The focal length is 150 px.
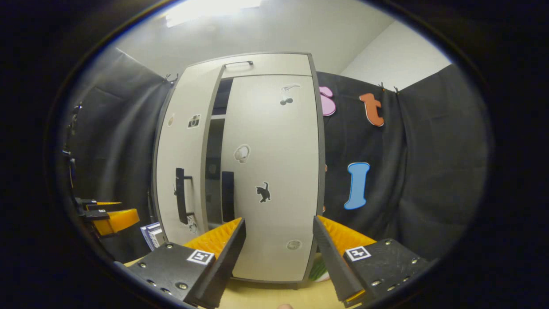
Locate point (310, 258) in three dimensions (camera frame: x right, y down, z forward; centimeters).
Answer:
(11.7, 38.3, 33.3)

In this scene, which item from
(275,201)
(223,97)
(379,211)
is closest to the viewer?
(275,201)

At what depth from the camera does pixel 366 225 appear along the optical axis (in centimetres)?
69.1

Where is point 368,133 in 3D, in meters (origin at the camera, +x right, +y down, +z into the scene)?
(0.572, -0.153, 0.723)

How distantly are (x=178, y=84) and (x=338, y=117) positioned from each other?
32.82 inches

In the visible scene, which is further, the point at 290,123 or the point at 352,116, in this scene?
the point at 352,116

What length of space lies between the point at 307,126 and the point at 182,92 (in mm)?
443

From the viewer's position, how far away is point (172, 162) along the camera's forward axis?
0.328 m

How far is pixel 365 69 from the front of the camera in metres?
1.148

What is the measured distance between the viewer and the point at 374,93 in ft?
2.433

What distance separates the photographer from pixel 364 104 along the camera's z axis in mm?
739

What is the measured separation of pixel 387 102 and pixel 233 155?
1074 mm

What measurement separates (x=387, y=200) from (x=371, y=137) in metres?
0.486

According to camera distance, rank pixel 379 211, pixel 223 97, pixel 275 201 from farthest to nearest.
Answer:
pixel 379 211 → pixel 223 97 → pixel 275 201

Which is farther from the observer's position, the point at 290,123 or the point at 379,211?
the point at 379,211

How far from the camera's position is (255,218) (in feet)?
1.162

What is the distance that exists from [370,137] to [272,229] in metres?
0.783

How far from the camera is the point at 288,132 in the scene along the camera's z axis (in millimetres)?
376

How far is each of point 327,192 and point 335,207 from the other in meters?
0.132

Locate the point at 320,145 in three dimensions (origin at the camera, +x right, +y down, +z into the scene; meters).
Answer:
(0.125, -0.027, 0.368)

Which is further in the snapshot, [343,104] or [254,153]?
[343,104]

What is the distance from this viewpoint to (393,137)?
681 millimetres

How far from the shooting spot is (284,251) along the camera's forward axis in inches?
13.36
